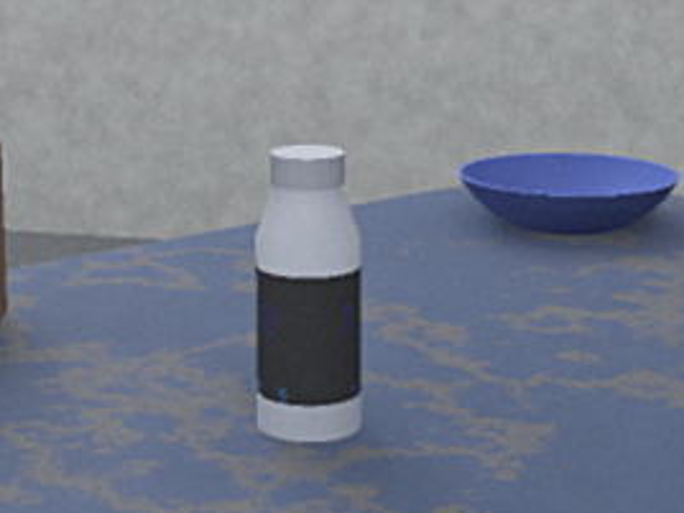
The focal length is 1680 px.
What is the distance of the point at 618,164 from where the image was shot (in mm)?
1118

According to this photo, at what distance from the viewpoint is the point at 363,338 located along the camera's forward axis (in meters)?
0.835

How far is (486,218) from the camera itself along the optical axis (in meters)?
1.091

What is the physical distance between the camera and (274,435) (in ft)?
2.297

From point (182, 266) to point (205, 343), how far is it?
0.150 m

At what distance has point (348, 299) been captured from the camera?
0.688 meters

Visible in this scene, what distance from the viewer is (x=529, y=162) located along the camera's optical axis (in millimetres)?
1129

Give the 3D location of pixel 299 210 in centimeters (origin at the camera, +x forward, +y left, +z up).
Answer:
(67.7, 1.7, 1.8)

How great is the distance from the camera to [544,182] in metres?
1.124

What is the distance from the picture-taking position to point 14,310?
87.9cm

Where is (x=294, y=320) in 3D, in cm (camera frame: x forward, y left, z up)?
(68.3, 1.9, -2.6)
